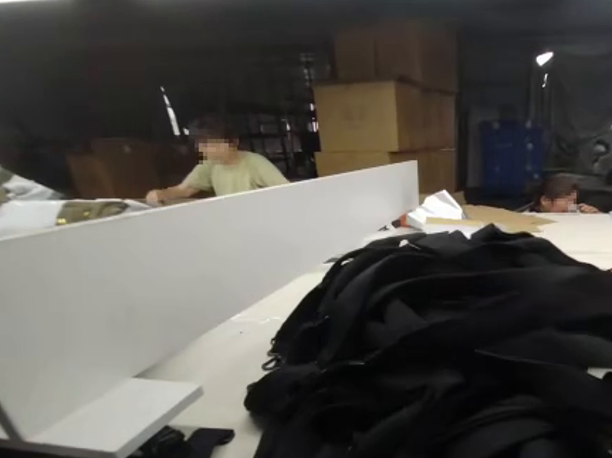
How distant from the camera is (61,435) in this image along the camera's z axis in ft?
1.563

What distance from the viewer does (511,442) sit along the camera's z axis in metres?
0.322

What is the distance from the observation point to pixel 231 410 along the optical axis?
0.560m

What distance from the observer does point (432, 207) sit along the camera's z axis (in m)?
1.498

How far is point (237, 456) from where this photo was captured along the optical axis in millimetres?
491

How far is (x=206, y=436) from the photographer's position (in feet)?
1.670
